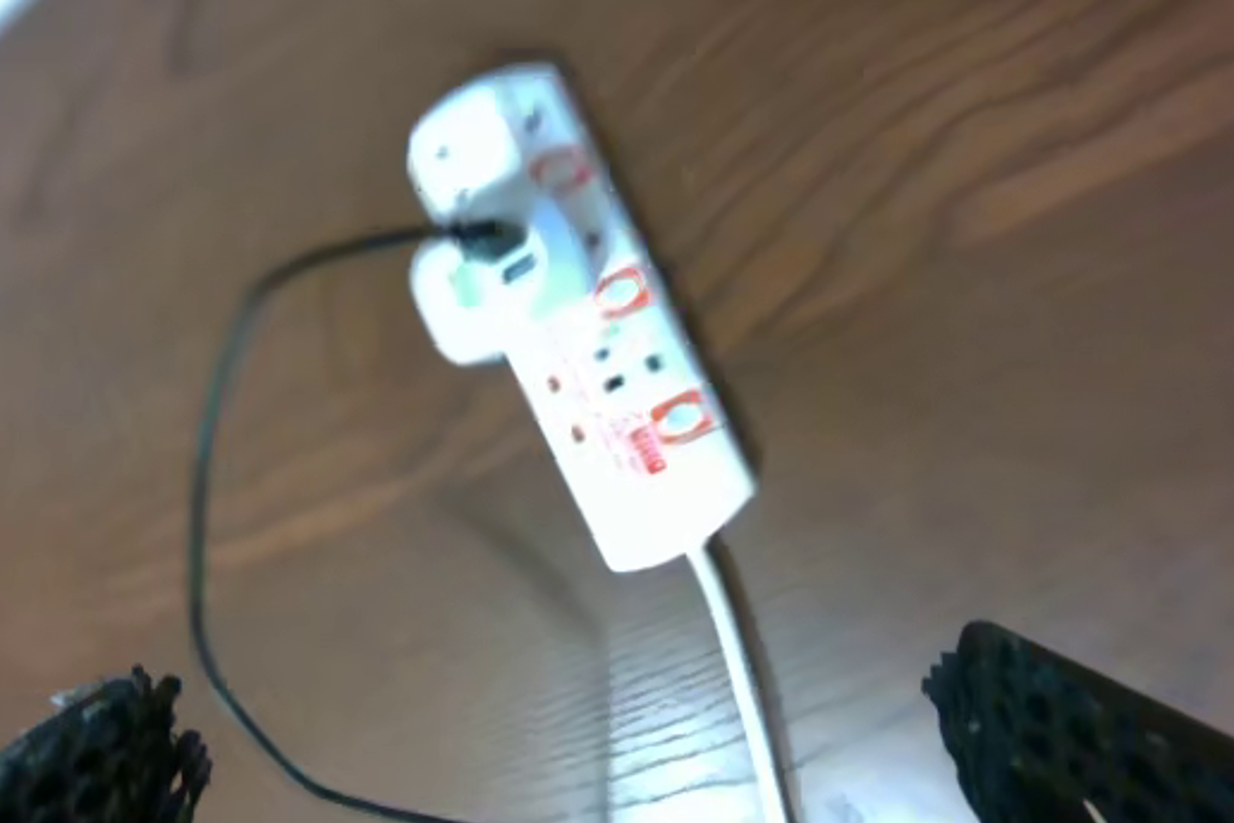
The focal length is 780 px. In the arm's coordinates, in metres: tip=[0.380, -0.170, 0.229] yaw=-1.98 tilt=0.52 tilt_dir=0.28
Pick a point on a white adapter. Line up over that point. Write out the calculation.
White adapter: at (558, 307)
Spot straight below the gripper: (720, 502)
Gap right in the image ~ -0.057 m
Gap up in the image ~ 0.073 m
Image right, in the arm's axes = (cos(yaw), sin(yaw)) = (cos(-1.98), sin(-1.98)) = (-0.398, -0.917)
Image up, in the arm's axes = (-sin(yaw), cos(yaw)) = (0.917, -0.398)
Move = gap right * image right + gap up * image up = -0.057 * (-0.398, -0.917) + 0.073 * (0.917, -0.398) = (0.090, 0.023) m
Target = tip + move = (0.380, -0.170) + (0.090, 0.023) = (0.470, -0.147) m
Length of the move = sqrt(0.090**2 + 0.023**2) = 0.093 m
Lined up to begin with (within 0.02 m)? 0.093 >= 0.02, so no
